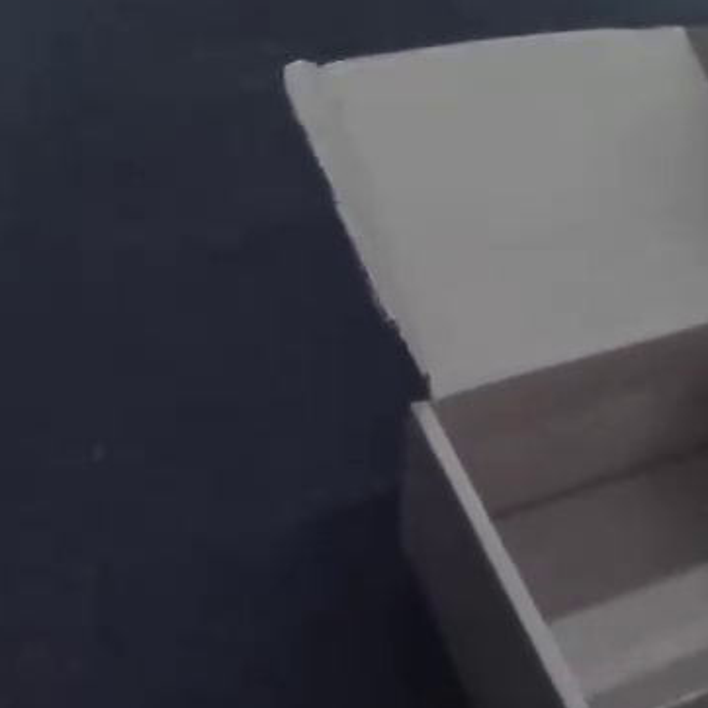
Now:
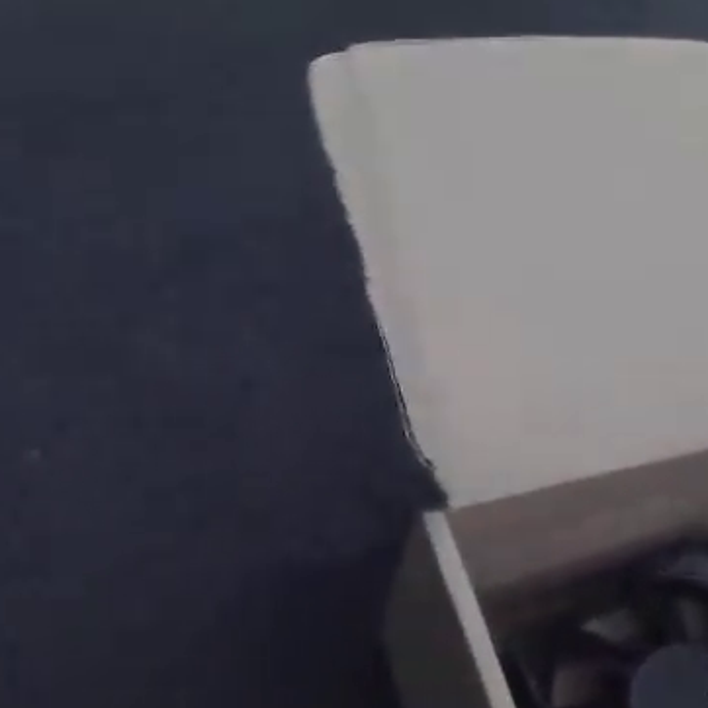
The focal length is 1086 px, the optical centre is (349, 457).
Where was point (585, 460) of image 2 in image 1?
[544, 359]
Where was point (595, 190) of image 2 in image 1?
[521, 149]
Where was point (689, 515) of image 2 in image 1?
[649, 409]
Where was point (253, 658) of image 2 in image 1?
[299, 580]
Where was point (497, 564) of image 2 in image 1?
[491, 466]
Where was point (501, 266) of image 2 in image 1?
[453, 217]
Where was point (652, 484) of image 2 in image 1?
[606, 378]
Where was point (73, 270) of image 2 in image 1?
[105, 296]
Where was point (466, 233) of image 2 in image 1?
[421, 195]
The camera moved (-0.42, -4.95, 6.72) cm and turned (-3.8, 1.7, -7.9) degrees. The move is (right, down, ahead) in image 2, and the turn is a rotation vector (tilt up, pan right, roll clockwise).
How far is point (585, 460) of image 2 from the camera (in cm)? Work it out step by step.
In image 1: (544, 359)
Lens distortion: small
Without the rotation = (544, 359) rotated by (3.8, -1.7, 7.9) degrees = (529, 312)
Shift in y = 312 − 460 = -148 px
Pixels from centre = 312 − 457 = -145 px
Depth = (focal length × move down − pixels from centre × move ahead) / shift = (1086 × (-4.95) − (-145) × 6.72) / (-148) = (-5375.7 − (-974.4)) / (-148) = -4401.3 / (-148) = 29.7 cm
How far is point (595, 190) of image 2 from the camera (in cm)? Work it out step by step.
In image 1: (521, 149)
Lens distortion: too large to triangulate
Estimated depth ≈ 30.4 cm
